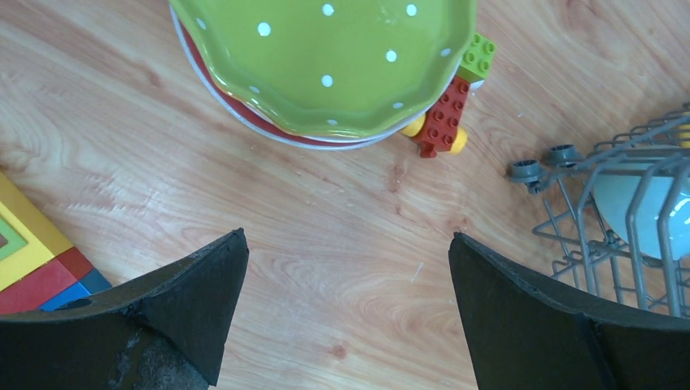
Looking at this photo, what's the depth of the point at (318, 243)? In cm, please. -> Approximately 30.5 cm.
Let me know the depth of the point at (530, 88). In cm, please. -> It's 37.3 cm away.
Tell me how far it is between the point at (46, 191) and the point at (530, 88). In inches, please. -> That's roughly 17.1 in.
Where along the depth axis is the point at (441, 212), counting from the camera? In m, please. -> It's about 0.346 m away.
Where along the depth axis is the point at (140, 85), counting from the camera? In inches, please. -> The point at (140, 85) sits about 9.8 in away.
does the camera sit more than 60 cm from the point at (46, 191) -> no
